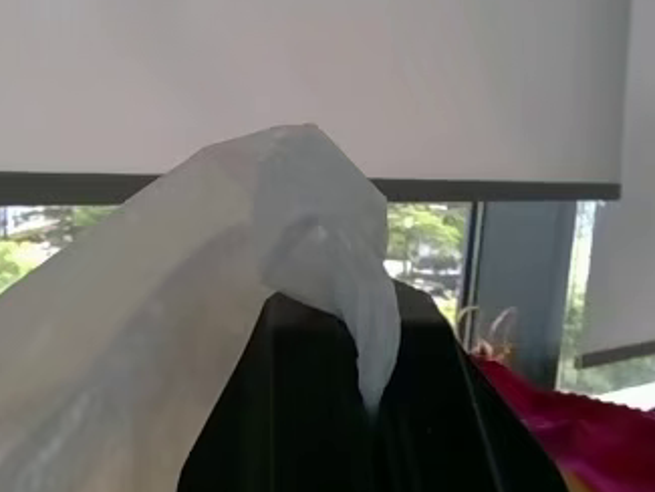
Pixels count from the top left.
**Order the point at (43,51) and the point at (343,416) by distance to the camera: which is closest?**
point at (343,416)

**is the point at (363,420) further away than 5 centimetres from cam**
Yes

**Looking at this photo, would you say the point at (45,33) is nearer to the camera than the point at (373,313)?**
No

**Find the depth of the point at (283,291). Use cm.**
8.2

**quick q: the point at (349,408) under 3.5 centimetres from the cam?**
No

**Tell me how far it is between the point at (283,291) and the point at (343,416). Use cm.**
1.8

